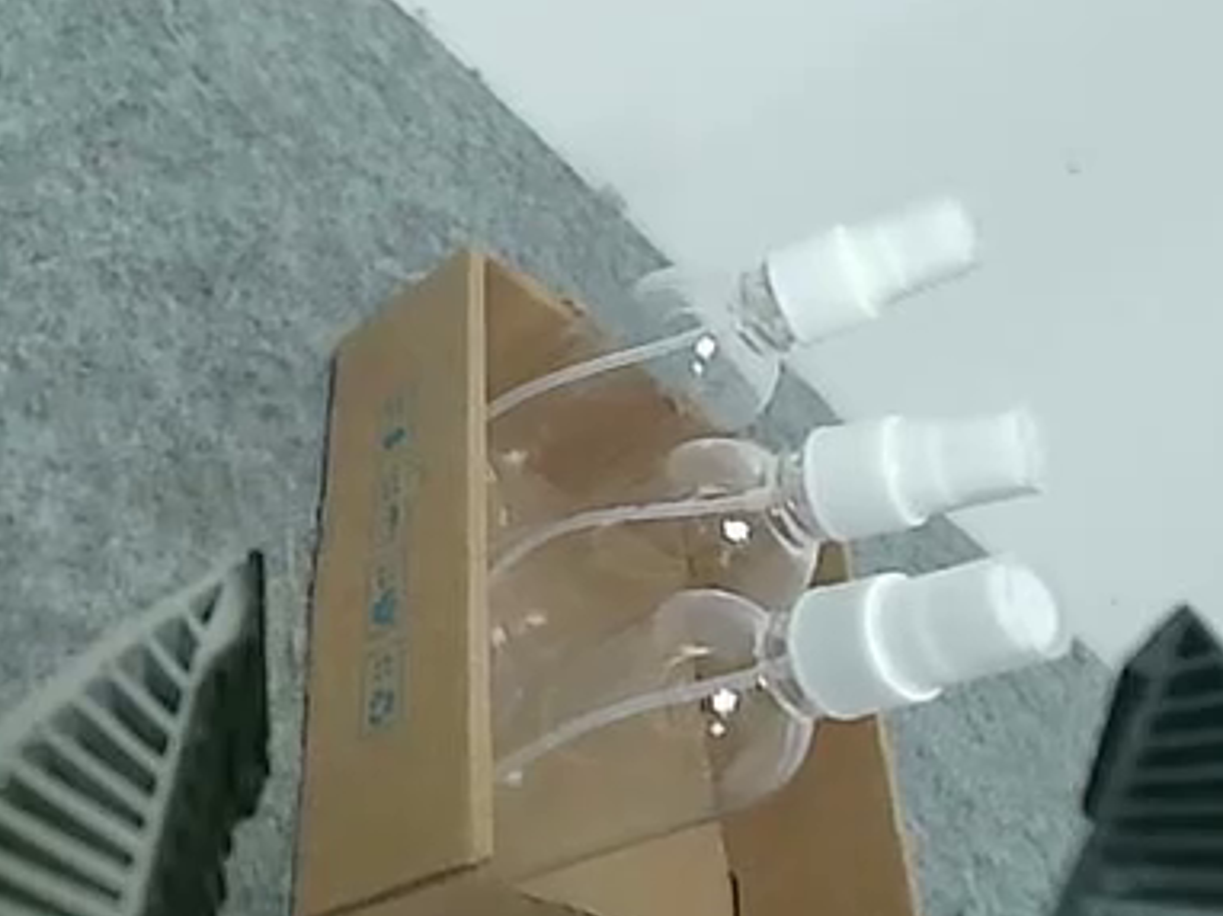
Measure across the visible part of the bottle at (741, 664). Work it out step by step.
Actual size ≈ 3.7 cm
Edges: (705, 590), (793, 772)
Size in pixels = sqrt((793 - 705)^2 + (772 - 590)^2) = 202 px
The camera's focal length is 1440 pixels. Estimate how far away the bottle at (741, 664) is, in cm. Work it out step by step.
Distance = focal length * actual size / size in pixels = 1440 * 3.7 / 202 = 26.4 cm
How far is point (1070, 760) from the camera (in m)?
0.490
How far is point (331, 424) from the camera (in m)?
0.317
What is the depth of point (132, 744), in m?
0.103
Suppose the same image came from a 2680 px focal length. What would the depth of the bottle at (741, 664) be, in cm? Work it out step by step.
Distance = focal length * actual size / size in pixels = 2680 * 3.7 / 202 = 49.1 cm
